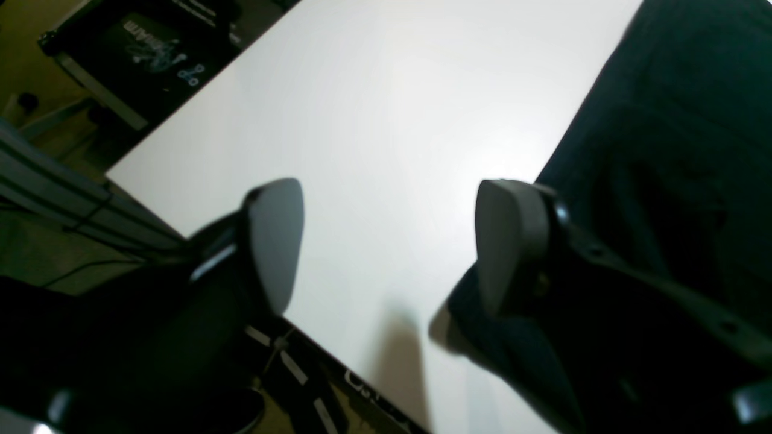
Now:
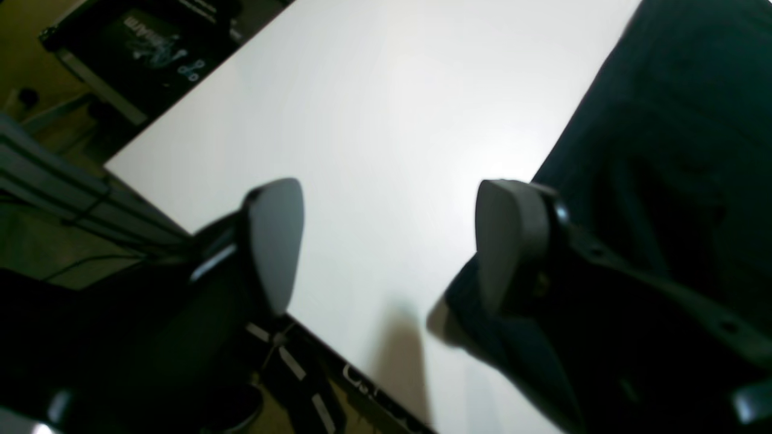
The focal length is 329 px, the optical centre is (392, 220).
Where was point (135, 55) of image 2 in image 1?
[135, 60]
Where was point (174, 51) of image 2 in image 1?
[173, 55]
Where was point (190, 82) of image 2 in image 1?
[191, 87]
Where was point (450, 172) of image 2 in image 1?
[451, 178]
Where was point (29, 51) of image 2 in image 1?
[29, 56]
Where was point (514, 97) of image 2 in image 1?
[514, 102]
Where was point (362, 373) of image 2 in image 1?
[361, 378]
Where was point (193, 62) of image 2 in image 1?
[193, 67]
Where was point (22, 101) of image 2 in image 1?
[21, 106]
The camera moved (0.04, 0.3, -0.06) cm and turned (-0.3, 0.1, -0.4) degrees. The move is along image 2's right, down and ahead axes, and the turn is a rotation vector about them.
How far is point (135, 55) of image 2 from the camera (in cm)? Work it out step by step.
Same point in image 1: (135, 60)
Lens distortion: small
With the camera's turn undone = (135, 60) rotated by (0.3, -0.1, 0.4) degrees = (135, 56)
Shift in y = 56 - 55 = 1 px, too small to triangulate
Estimated depth: about 86.4 cm
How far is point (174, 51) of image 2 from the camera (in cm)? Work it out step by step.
Same point in image 1: (173, 55)
Lens distortion: small
With the camera's turn undone = (173, 55) rotated by (0.3, -0.1, 0.4) degrees = (173, 51)
Shift in x = 173 - 174 = -1 px, too small to triangulate
Estimated depth: about 86.2 cm
